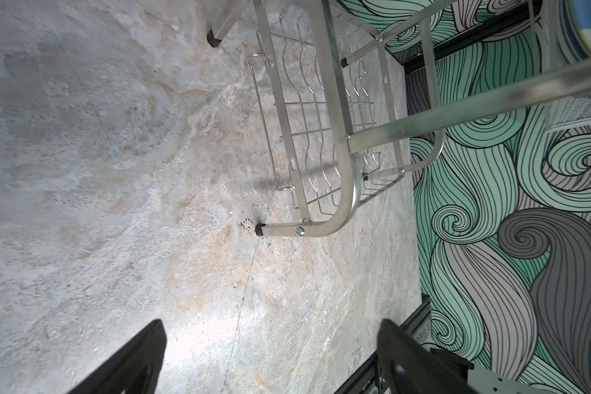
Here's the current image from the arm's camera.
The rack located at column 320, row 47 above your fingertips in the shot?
yes
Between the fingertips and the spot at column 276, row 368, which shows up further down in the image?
the spot at column 276, row 368
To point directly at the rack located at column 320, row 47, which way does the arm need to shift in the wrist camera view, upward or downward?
up
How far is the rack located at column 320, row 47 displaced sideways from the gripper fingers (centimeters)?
right 3.8 centimeters
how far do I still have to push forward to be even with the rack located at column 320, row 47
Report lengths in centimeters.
13.2 centimeters
